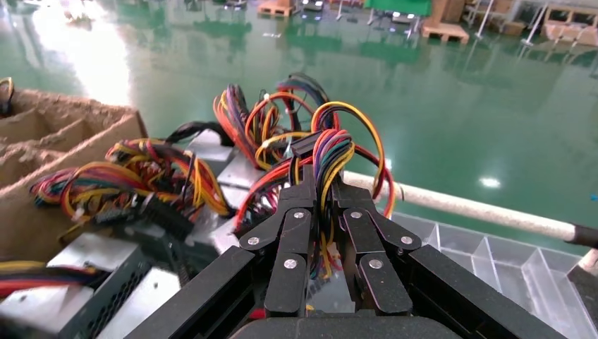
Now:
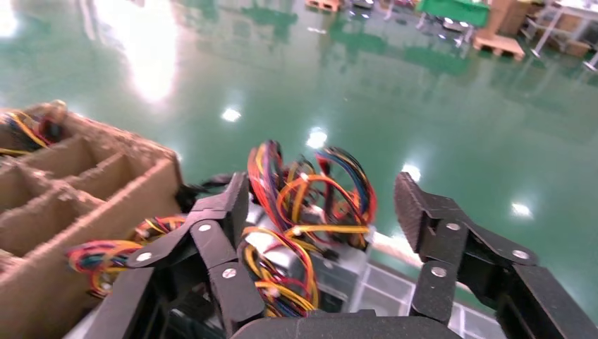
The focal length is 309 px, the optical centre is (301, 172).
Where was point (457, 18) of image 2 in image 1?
[403, 11]
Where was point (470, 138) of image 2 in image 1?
[431, 117]
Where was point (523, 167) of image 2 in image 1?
[484, 138]
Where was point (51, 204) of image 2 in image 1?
[9, 165]
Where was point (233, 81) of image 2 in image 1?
[195, 92]
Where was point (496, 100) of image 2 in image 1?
[450, 82]
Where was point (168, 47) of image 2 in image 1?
[122, 67]
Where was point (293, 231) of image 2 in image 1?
[262, 147]
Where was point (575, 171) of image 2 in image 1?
[529, 135]
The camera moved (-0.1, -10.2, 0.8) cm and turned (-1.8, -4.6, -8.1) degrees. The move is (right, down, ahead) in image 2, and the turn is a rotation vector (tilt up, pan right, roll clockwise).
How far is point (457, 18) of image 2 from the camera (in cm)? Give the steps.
Same point in image 1: (403, 11)
Lens distortion: small
Without the rotation = (403, 11) rotated by (1.8, 4.6, 8.1) degrees = (457, 11)
Shift in y = 11 - 18 = -7 px, too small to triangulate
Depth by eye ≈ 521.3 cm
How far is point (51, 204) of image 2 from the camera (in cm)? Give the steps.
Same point in image 1: (9, 165)
Lens distortion: small
Without the rotation = (9, 165) rotated by (1.8, 4.6, 8.1) degrees = (56, 119)
Shift in y = 119 - 204 = -85 px
Pixels from centre = 119 - 172 = -53 px
Depth = (focal length · move down - pixels from centre · move ahead) / shift = (309 · (-10.2) - (-53) · 0.8) / (-85) = (-3151.8 - (-42.4)) / (-85) = -3109.4 / (-85) = 36.6 cm
